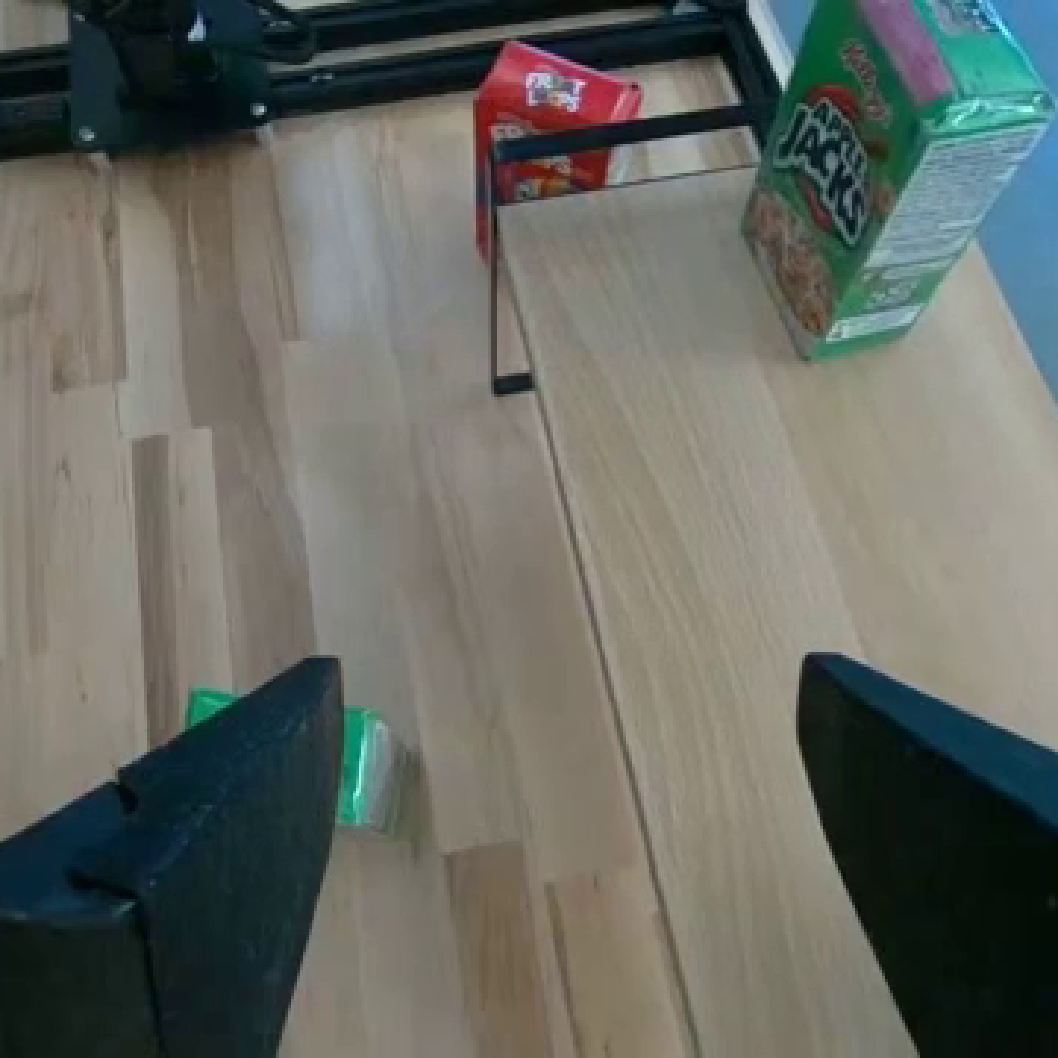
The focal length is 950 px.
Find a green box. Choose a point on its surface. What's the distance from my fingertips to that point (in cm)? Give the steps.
Where the fingertips would meet: pixel (581, 694), depth ≈ 10.9 cm
Green box: pixel (915, 116), depth ≈ 27.2 cm
Forward = object depth - fingertip depth = 27.2 - 10.9 = 16.3 cm
Right of the fingertips ≈ 11.2 cm
Down from the fingertips ≈ -13.8 cm
Straight-line distance = sqrt(forward^2 + right^2 + down^2) = sqrt(16.3^2 + 11.2^2 + (-13.8)^2) = 24.1 cm
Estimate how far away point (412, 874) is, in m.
0.44
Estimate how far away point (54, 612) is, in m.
0.49
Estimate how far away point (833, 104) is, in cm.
31.1
